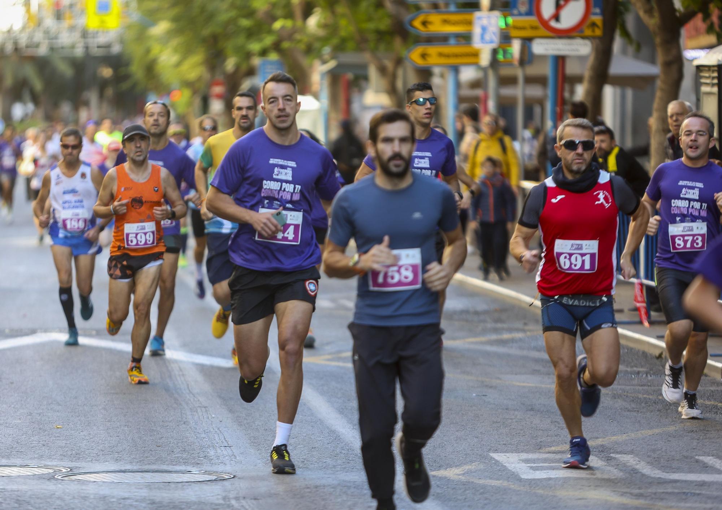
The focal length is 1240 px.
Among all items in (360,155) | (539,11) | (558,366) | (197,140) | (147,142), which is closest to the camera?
(558,366)

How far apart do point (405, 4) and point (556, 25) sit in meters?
11.7

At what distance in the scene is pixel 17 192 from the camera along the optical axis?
44.7 meters

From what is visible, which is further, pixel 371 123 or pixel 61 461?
pixel 61 461

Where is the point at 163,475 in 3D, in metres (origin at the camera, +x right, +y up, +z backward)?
(-1.01, -1.13, -6.36)

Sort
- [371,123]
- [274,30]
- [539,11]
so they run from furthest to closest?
[274,30] → [539,11] → [371,123]

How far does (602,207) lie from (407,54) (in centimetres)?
1154

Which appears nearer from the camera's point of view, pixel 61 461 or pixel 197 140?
pixel 61 461

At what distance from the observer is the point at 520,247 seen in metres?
6.59

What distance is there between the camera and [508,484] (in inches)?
246

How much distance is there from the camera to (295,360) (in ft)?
21.8

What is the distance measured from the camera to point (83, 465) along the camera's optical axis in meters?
6.59

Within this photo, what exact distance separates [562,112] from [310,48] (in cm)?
1606

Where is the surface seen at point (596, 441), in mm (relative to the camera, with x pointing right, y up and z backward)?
(1393, -1103, -7320)

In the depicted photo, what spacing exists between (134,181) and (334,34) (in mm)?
18411

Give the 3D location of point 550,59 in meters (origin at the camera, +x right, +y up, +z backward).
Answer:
(2.66, 2.75, -17.39)

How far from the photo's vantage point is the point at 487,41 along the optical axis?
16969 mm

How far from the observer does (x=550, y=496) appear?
6.00 metres

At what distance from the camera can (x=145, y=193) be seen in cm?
953

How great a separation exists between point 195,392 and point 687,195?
3.67 m

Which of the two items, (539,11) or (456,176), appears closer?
(456,176)

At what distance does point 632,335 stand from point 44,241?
14181mm

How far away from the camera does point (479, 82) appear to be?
25.2 metres
